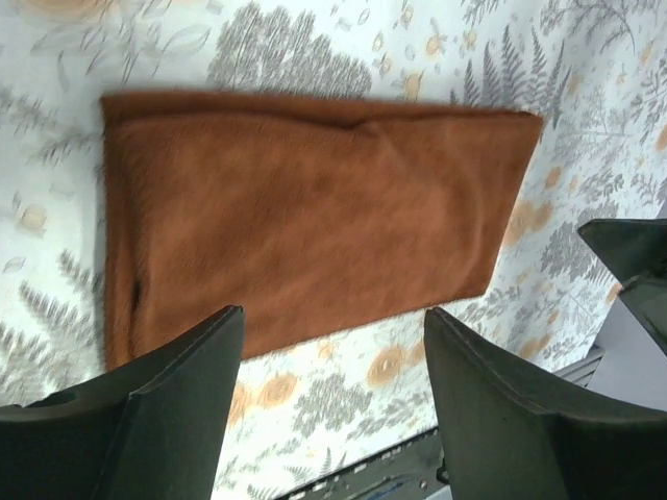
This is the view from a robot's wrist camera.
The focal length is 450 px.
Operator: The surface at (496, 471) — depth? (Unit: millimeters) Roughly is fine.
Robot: 79 mm
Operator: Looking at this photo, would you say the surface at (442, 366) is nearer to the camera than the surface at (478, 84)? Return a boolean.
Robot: True
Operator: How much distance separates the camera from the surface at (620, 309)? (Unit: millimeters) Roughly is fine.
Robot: 722 mm
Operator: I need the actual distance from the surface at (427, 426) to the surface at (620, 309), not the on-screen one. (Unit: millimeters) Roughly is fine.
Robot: 452 mm
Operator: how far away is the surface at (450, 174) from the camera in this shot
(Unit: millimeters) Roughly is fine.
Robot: 296 mm
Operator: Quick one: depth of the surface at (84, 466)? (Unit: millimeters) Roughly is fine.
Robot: 57 mm
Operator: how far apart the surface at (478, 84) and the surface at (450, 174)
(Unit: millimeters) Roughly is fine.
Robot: 61 mm
